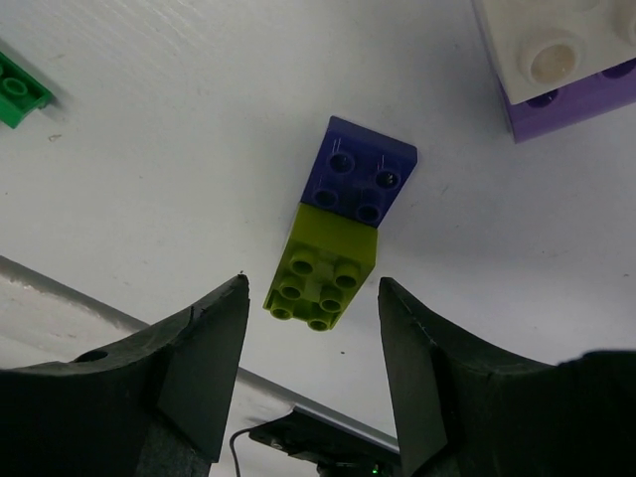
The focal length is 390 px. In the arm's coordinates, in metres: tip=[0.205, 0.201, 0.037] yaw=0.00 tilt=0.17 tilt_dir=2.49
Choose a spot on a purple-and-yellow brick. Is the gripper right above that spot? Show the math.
Purple-and-yellow brick: pixel (344, 234)
Where the gripper would land: (312, 285)
Offset right in the image ≈ 0.011 m
Offset up in the image ≈ 0.019 m
Image right, in the arm's axes = (cos(yaw), sin(yaw)) = (cos(0.00), sin(0.00)) = (1.000, 0.000)
Image up, in the arm's axes = (-sin(yaw), cos(yaw)) = (0.000, 1.000)
Move = offset right · image right + offset up · image up = 0.011 · (1.000, 0.000) + 0.019 · (0.000, 1.000) = (0.011, 0.019) m
Target = tip + move = (0.205, 0.201) + (0.011, 0.019) = (0.216, 0.220) m
Length of the move = √(0.011² + 0.019²) = 0.022 m
Lined up (within 0.02 m)? 0.022 ≥ 0.02, so no
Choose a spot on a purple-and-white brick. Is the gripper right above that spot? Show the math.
Purple-and-white brick: pixel (556, 59)
Where the gripper would land: (312, 285)
Offset right in the image ≈ 0.053 m
Offset up in the image ≈ 0.089 m
Image right, in the arm's axes = (cos(yaw), sin(yaw)) = (cos(0.00), sin(0.00)) = (1.000, 0.000)
Image up, in the arm's axes = (-sin(yaw), cos(yaw)) = (0.000, 1.000)
Move = offset right · image right + offset up · image up = 0.053 · (1.000, 0.000) + 0.089 · (0.000, 1.000) = (0.053, 0.089) m
Target = tip + move = (0.205, 0.201) + (0.053, 0.089) = (0.258, 0.290) m
Length of the move = √(0.053² + 0.089²) = 0.104 m
Lined up (within 0.02 m)? 0.104 ≥ 0.02, so no
